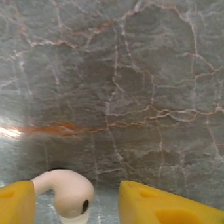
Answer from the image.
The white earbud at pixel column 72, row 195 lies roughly 0.2 centimeters from the fingertips.
